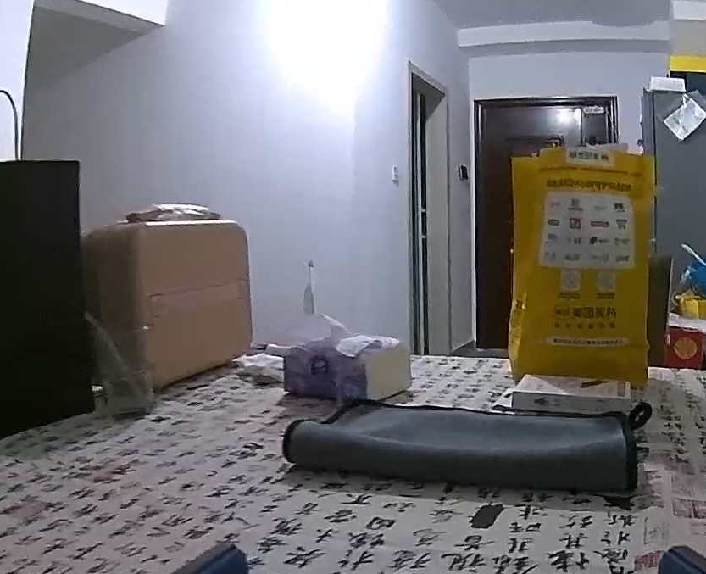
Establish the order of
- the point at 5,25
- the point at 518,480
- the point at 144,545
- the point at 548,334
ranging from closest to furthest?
the point at 144,545
the point at 518,480
the point at 548,334
the point at 5,25

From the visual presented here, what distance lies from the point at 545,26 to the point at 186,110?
2903 mm

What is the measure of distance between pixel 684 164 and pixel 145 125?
3.197 meters

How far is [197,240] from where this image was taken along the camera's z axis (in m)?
0.939

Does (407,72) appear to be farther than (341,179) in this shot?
Yes

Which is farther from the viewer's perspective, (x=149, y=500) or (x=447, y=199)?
(x=447, y=199)

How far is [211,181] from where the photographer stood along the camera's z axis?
11.892 feet

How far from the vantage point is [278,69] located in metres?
3.454

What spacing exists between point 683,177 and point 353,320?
1.933 meters

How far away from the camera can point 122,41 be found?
392.3cm

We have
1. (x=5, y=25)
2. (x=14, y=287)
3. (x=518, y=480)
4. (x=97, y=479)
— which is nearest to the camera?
(x=518, y=480)

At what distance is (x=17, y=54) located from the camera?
9.163ft

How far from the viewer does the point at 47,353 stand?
721mm

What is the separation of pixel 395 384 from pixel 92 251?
18.03 inches

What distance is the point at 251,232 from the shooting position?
11.578 feet

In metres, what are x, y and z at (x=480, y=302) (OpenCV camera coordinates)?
(1.071, 0.121, 5.236)

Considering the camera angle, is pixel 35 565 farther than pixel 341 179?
No

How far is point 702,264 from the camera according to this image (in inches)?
104.28

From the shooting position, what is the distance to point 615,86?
466.3 centimetres

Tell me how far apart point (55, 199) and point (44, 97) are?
4.224 meters

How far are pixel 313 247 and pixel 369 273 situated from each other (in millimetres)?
365

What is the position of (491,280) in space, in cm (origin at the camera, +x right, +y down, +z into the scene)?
(114.2, -6.6, 517.4)

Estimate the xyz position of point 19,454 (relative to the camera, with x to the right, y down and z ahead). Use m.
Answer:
(-0.372, 0.161, 0.603)
